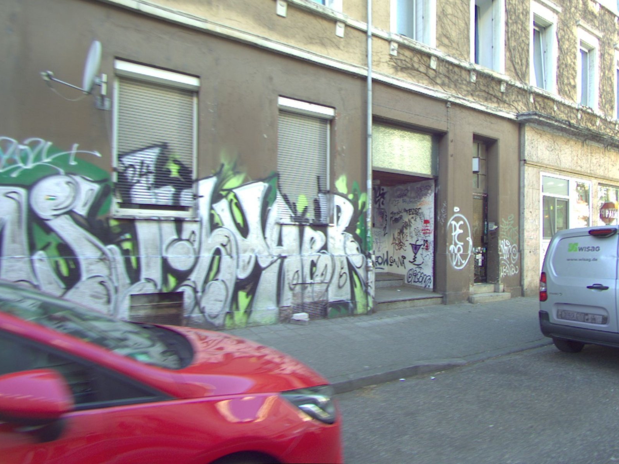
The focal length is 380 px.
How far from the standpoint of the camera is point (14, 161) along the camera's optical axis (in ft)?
14.8

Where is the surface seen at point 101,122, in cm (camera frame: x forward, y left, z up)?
(499, 274, 138)

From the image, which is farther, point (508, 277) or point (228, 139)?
point (508, 277)

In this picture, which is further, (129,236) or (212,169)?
(212,169)

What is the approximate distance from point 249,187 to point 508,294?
7141 mm

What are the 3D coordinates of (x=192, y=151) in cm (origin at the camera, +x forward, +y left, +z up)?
(581, 180, 118)

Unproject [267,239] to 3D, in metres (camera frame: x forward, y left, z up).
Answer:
(6.26, 0.69, -0.12)

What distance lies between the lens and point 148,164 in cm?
550

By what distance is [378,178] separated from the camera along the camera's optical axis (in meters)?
9.47

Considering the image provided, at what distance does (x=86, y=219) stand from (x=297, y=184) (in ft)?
11.0

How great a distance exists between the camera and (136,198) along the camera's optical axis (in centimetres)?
537

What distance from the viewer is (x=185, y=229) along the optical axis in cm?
556

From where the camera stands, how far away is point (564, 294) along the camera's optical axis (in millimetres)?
5237

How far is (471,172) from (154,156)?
8.82 metres

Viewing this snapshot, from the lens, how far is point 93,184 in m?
4.93

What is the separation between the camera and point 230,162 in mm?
5915

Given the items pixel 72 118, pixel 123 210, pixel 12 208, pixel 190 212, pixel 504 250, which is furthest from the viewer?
pixel 504 250

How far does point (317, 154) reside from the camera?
22.9ft

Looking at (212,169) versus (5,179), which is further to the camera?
(212,169)

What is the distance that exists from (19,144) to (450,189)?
308 inches

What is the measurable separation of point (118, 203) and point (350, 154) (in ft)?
13.3

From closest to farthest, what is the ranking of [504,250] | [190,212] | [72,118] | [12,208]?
[12,208]
[72,118]
[190,212]
[504,250]

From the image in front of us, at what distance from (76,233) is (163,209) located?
1.19 metres
